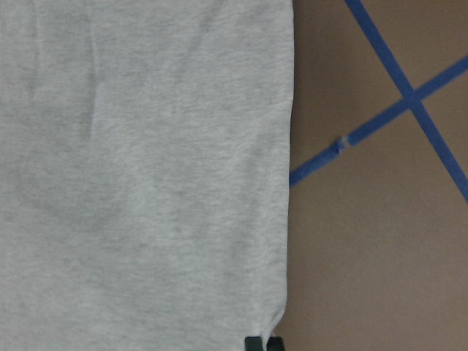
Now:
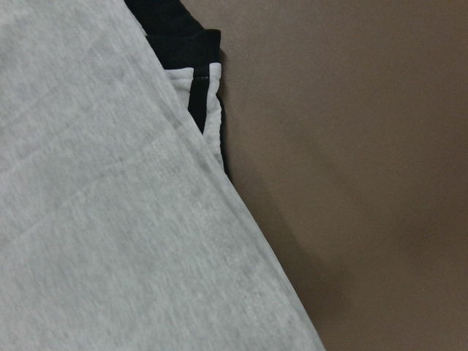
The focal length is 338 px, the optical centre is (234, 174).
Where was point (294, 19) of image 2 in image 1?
out of view
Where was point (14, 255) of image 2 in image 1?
out of view
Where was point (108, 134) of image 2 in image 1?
out of view
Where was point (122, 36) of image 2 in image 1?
out of view
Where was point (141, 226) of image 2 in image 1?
out of view
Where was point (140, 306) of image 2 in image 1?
out of view
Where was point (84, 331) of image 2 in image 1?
out of view
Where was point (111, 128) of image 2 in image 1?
out of view
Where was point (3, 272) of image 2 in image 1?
out of view
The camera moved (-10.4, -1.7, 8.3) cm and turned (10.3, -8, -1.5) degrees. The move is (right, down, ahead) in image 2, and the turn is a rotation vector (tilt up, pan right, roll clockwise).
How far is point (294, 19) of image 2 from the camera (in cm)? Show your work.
Same point in image 1: out of view, so can't triangulate
Depth by eye ≈ 20.0 cm
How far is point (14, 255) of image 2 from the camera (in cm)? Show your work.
Same point in image 1: out of view, so can't triangulate
Depth by eye ≈ 19.7 cm
